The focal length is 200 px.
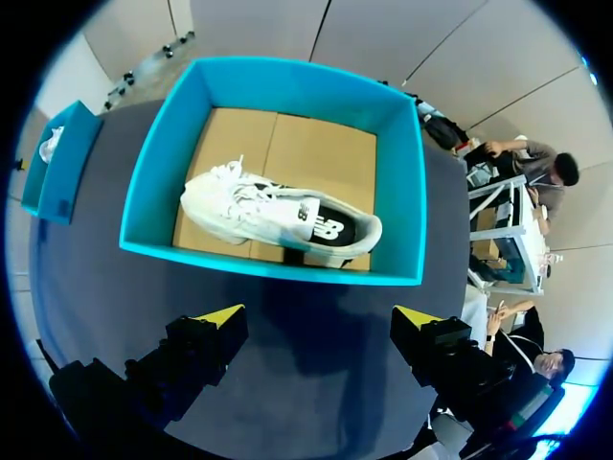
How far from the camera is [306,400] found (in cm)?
30.9

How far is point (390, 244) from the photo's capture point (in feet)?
0.991

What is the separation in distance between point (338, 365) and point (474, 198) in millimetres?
1436

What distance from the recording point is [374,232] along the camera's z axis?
0.230m

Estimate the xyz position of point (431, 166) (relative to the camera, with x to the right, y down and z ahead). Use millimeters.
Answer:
(277, -173, 426)

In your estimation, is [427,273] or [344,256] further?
[427,273]

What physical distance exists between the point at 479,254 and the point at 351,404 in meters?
1.082

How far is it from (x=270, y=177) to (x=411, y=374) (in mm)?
533

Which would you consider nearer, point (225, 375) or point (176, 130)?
point (176, 130)

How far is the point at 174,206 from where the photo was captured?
0.274m

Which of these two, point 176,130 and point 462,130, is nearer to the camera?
point 176,130

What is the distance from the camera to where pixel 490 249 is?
0.827m

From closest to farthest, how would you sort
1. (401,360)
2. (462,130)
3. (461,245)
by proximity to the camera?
(401,360) < (461,245) < (462,130)

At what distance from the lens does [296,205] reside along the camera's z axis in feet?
0.780

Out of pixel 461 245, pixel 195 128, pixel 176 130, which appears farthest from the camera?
pixel 461 245

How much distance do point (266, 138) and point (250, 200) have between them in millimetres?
170

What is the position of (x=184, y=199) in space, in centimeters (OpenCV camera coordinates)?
(-19.5, -5.2, 24.0)

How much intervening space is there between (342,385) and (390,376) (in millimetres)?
115

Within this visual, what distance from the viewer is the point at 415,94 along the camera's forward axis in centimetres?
133.8

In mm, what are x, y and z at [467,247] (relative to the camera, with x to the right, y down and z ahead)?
(396, 32, 434)

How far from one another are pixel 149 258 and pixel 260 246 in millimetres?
220

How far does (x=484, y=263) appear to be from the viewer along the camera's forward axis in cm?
100.3

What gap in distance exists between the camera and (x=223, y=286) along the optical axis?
0.986ft
